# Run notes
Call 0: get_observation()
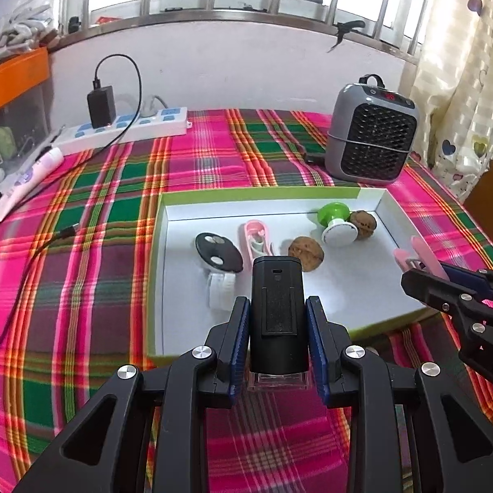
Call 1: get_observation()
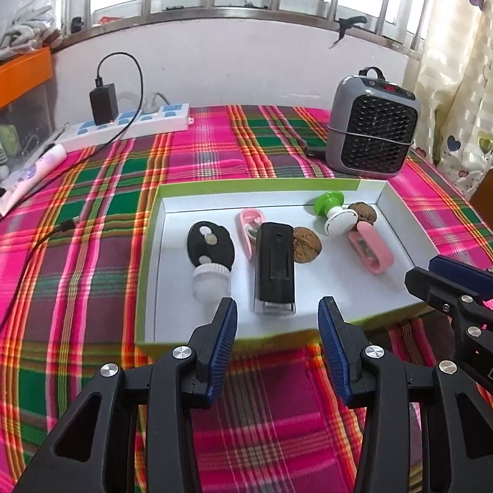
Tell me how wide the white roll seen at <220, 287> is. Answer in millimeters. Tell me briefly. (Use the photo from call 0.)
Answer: 18mm wide.
